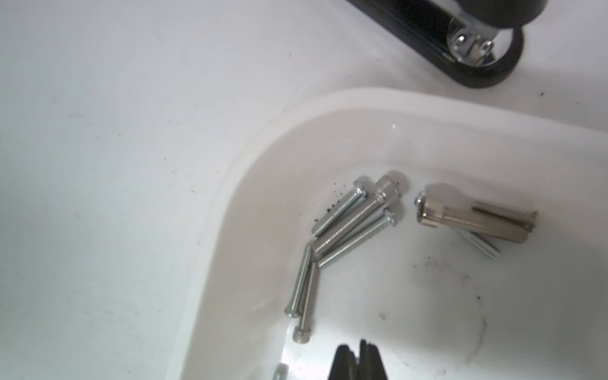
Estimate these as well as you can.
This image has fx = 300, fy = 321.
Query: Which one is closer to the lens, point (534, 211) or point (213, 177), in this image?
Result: point (534, 211)
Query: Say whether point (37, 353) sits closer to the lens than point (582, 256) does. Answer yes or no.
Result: no
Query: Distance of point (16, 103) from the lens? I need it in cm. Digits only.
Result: 21.5
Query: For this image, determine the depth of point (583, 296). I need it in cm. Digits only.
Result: 11.2
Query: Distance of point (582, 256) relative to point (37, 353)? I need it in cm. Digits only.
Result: 29.2
